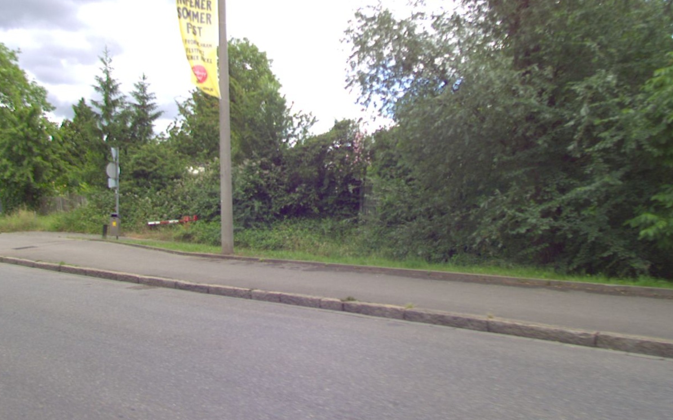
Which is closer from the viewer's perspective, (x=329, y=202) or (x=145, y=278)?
(x=145, y=278)

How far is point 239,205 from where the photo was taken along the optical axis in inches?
1064

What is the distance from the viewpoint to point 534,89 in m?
10.9

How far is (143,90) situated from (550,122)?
24821 millimetres

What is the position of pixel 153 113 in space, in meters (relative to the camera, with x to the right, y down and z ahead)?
(-10.05, -5.17, 30.15)

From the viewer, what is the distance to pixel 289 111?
25.1 m

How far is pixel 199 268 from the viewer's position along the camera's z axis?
12530 millimetres

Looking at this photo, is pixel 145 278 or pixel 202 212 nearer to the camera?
pixel 145 278

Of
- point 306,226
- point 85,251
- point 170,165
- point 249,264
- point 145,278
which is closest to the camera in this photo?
point 145,278

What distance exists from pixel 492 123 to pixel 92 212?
914 inches

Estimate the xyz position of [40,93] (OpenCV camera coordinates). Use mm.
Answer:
(-25983, -9918, 47346)

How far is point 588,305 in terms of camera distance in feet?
24.2

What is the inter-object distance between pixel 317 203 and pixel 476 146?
46.6ft

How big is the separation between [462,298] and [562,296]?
52.1 inches

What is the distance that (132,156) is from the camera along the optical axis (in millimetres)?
28593

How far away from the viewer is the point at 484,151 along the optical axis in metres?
11.9

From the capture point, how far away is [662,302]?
24.5ft

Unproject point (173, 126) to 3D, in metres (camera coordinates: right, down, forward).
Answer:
(-10.01, -5.01, 33.71)

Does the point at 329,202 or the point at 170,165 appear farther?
the point at 170,165

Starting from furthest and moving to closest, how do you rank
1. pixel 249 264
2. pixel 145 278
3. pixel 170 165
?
pixel 170 165 → pixel 249 264 → pixel 145 278

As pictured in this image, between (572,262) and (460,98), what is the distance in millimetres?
3690

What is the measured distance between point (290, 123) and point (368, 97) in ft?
41.1

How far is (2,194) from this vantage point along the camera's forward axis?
129 ft
